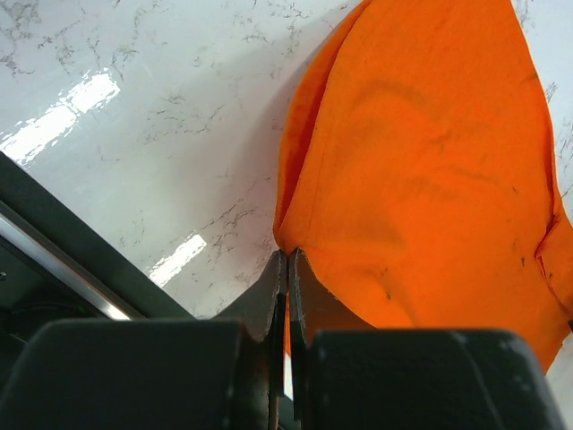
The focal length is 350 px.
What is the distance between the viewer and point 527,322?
0.50 metres

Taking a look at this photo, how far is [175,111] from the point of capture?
0.808ft

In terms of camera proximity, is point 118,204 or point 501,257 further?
point 501,257

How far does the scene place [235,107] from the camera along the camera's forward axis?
10.41 inches

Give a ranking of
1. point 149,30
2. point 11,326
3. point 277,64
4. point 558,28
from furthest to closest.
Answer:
1. point 558,28
2. point 277,64
3. point 149,30
4. point 11,326

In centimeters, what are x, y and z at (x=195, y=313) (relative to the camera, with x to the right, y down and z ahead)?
(-7.9, 8.0, 28.7)

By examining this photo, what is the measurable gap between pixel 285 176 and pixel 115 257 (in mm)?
137

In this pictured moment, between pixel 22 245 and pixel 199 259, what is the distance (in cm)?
11.5

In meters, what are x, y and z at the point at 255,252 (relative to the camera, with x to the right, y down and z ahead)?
(-0.030, 0.030, 0.297)

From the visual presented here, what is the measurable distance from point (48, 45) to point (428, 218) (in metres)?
0.35

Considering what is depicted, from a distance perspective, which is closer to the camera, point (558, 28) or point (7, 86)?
point (7, 86)

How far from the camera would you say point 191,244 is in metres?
0.27

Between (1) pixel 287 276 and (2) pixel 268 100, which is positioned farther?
(2) pixel 268 100

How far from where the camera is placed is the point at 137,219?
0.824ft

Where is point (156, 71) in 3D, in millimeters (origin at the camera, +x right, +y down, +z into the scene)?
(-92, -98, 236)

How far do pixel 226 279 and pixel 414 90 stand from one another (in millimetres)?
242

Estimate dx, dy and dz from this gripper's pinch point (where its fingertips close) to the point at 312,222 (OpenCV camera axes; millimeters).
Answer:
(19, -13, 144)

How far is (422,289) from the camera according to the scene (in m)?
0.39

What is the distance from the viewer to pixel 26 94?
0.21 meters

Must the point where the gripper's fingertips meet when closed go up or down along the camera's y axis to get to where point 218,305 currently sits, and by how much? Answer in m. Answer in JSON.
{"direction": "down", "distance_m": 0.056}

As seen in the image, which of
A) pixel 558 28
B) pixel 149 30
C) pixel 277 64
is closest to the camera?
pixel 149 30

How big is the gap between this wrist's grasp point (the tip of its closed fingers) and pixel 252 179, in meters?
0.14

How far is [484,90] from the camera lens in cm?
36.7

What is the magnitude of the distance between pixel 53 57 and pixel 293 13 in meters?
0.17

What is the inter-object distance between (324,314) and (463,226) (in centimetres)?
37.1

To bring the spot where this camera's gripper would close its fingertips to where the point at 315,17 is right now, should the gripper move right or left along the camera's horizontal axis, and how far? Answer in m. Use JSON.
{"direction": "right", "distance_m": 0.021}

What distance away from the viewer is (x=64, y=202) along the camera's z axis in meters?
0.23
